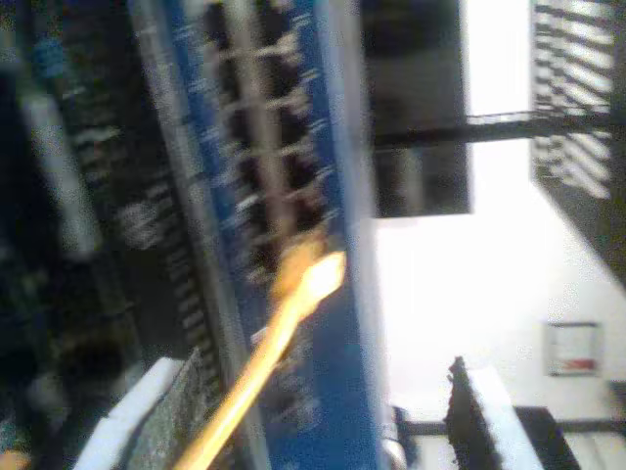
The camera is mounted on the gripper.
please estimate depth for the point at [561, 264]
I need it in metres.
3.849 m
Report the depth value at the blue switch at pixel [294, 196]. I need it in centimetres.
19.0 cm
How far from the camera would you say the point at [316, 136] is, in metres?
0.181 m
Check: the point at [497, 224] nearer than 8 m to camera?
Yes
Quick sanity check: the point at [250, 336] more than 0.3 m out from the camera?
No
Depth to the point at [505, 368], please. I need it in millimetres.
4278 mm
